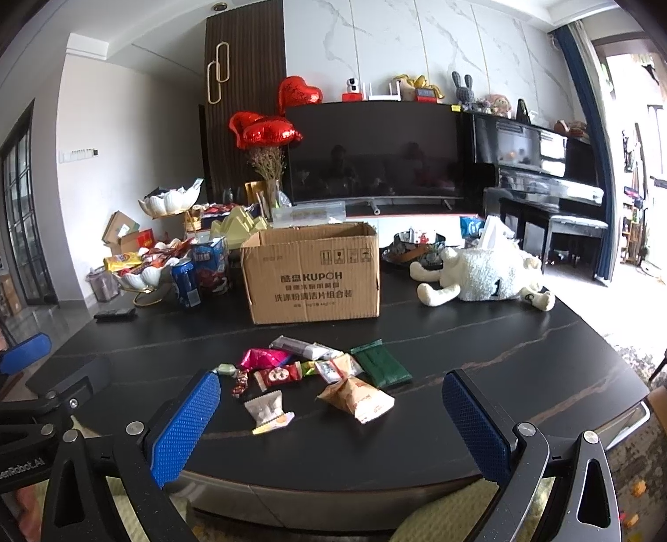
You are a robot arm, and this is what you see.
Prompt: Estimate the true distance between the spot at pixel (x=240, y=99) and the spot at pixel (x=267, y=394).
Response: Around 2.08 metres.

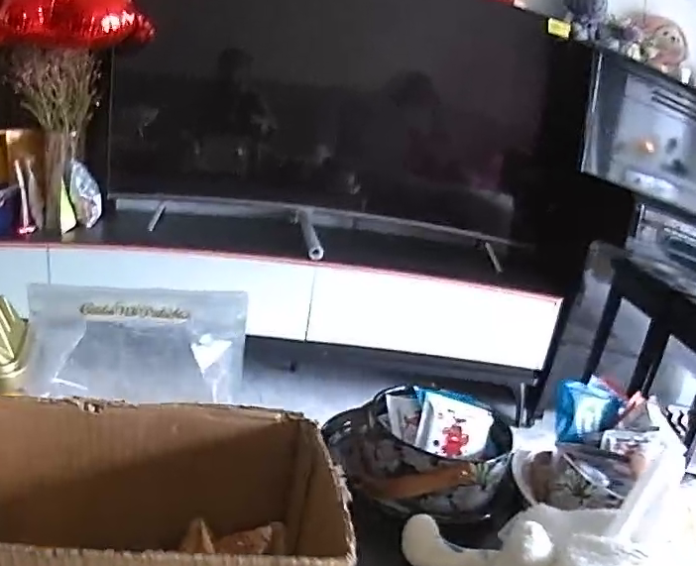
Prompt: Estimate the true distance between the spot at pixel (x=592, y=118) and the spot at pixel (x=335, y=430).
Response: Around 1.37 metres.

